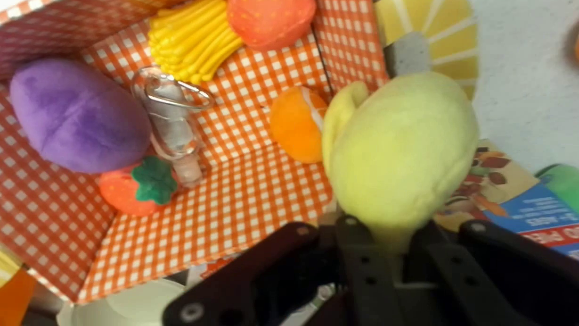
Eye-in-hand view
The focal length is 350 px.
[request] Depth of pixel (418, 18) from the viewer, in cm?
[reply] approximately 16.6 cm
[request] Estimate depth: the pale yellow plush banana at (402, 149). [cm]
[reply] approximately 11.6 cm
[request] Which one is closer up, pixel (368, 311) or the fruit box at (237, 197)?
[reply] pixel (368, 311)
[request] pixel (196, 288) or pixel (85, 249) nearer to camera
[reply] pixel (196, 288)
[request] I'd like to know the distance between the fruit box at (237, 197) and pixel (418, 18). [cm]
[reply] approximately 17.7 cm
[request] Need the farther of pixel (182, 96) and pixel (311, 298) from the camera.
[reply] pixel (182, 96)
[request] In three-dimensional space, how far apart are the pale yellow plush banana at (402, 149) and pixel (368, 311), in cm?
[reply] approximately 5.9 cm
